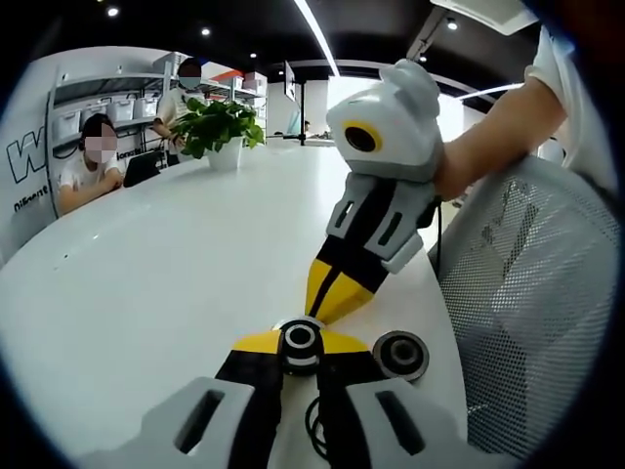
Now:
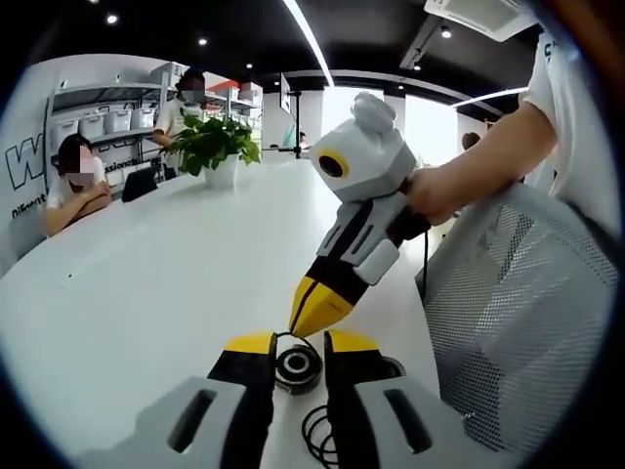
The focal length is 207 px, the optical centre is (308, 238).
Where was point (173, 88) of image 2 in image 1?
[176, 77]
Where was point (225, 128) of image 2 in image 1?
[228, 111]
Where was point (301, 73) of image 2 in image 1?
[305, 63]
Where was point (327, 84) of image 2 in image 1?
[332, 74]
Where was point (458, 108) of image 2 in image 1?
[464, 101]
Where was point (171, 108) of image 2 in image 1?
[172, 97]
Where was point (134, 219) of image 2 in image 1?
[135, 202]
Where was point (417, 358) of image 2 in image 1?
[434, 338]
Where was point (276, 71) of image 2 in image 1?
[281, 61]
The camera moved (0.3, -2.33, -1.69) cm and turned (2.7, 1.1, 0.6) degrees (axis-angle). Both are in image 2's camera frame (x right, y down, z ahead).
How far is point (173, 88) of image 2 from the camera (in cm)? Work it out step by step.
Match in image 1: (176, 77)
Lens distortion: too large to triangulate
Depth ≈ 164.9 cm
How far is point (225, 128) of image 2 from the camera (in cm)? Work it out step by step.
Match in image 1: (228, 111)
Lens distortion: too large to triangulate
Depth ≈ 65.6 cm
